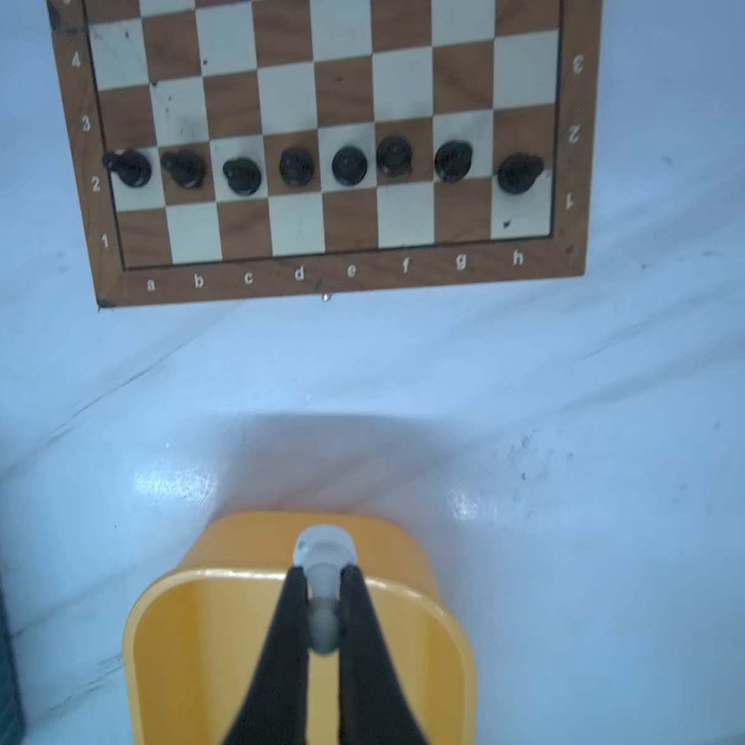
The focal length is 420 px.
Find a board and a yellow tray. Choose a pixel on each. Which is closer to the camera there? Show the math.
Board: at (221, 81), depth ≈ 18.9 cm
Yellow tray: at (196, 627), depth ≈ 25.7 cm
Compare the depths: 18.9 < 25.7
Answer: board
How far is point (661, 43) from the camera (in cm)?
18.1
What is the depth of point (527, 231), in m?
0.189
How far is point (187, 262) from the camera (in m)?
0.207
